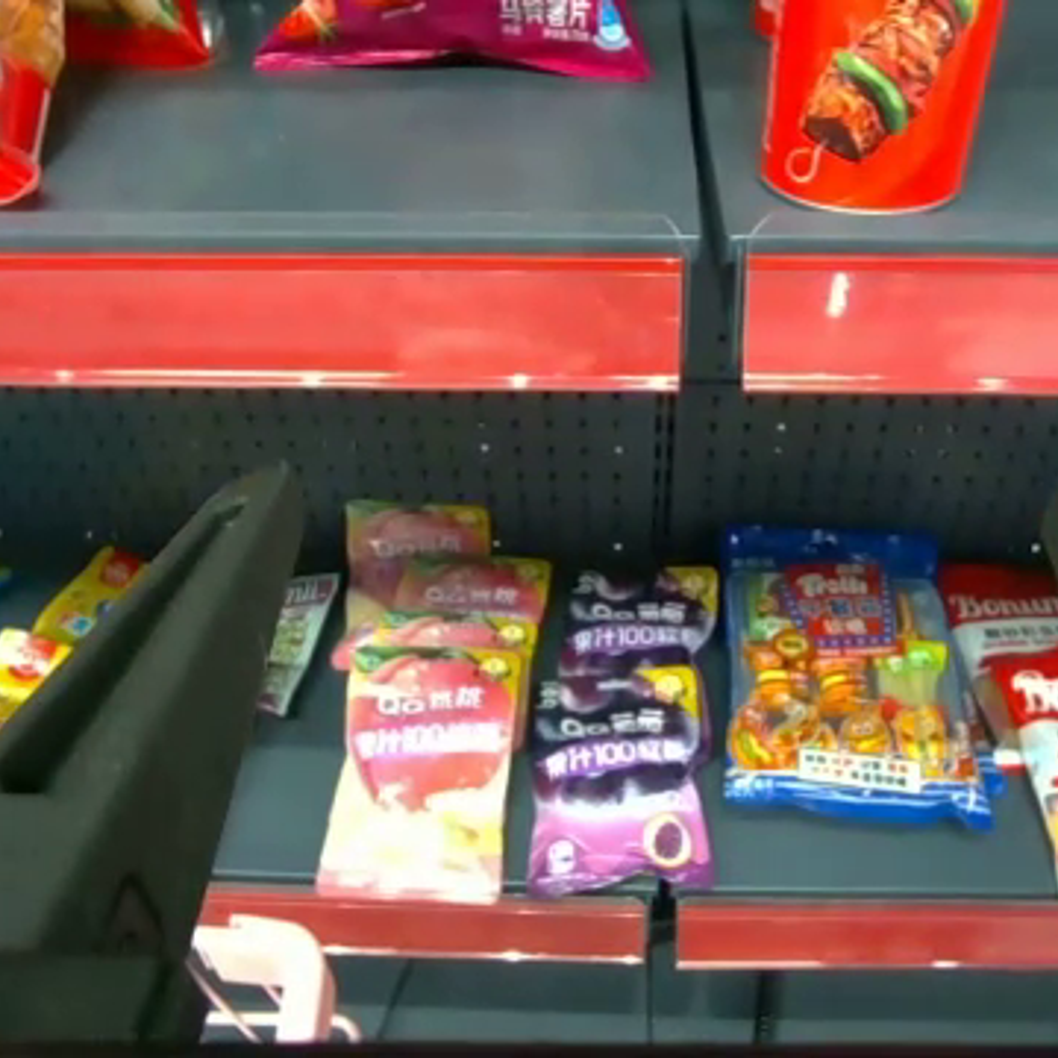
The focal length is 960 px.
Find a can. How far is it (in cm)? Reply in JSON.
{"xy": [880, 60], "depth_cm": 26.7}
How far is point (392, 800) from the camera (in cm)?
58.6
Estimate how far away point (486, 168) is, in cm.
32.0
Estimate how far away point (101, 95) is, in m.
0.39
